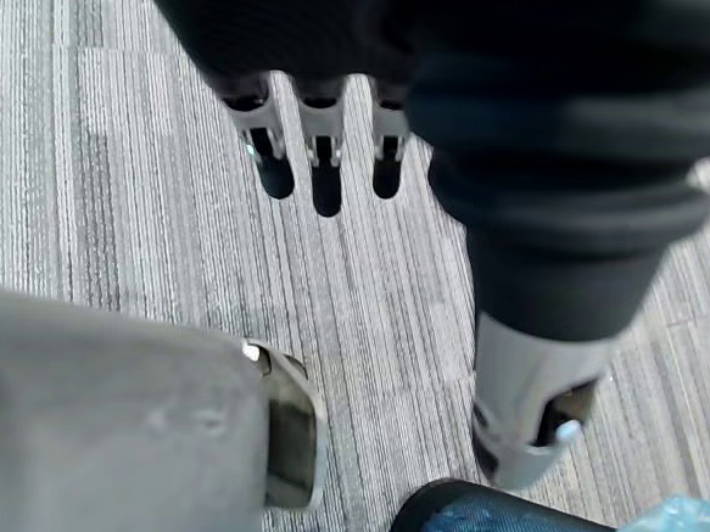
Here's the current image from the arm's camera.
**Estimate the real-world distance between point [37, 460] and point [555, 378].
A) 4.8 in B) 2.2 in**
A

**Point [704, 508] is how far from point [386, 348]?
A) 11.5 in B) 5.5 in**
A

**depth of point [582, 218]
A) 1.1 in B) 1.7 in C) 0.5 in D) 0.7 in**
B

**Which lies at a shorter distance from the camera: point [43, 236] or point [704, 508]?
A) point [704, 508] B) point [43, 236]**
A

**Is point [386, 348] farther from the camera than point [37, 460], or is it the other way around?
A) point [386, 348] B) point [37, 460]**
A

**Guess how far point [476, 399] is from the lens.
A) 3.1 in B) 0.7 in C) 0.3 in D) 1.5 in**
A

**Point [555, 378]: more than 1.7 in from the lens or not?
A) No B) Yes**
B

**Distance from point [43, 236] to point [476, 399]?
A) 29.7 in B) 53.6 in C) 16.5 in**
C

